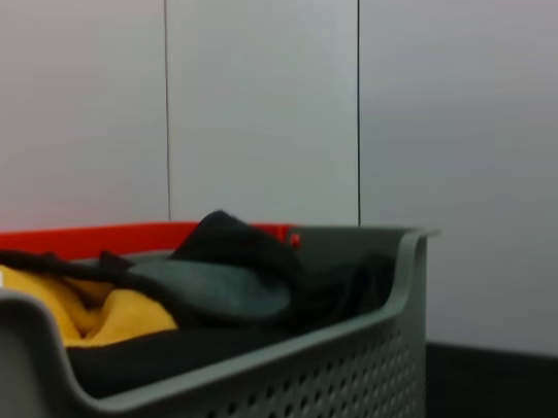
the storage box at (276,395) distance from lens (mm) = 234
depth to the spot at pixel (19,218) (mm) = 438
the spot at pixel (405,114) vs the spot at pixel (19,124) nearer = spot at pixel (19,124)
